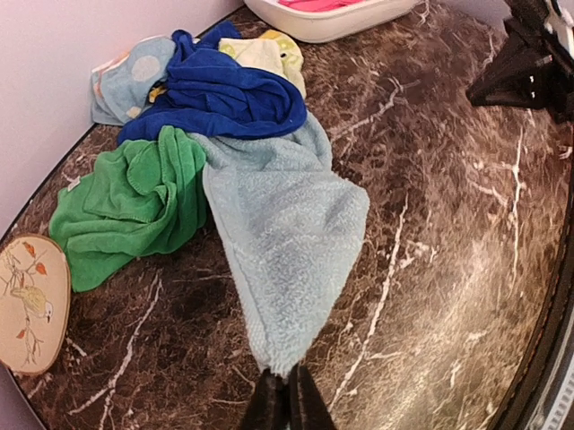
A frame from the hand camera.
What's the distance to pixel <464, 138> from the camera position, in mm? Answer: 385
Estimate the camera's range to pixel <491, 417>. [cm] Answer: 24.1
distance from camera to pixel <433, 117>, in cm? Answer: 40.1
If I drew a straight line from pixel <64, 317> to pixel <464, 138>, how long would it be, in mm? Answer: 585
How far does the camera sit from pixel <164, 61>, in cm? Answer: 38.1
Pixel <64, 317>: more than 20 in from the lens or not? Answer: no
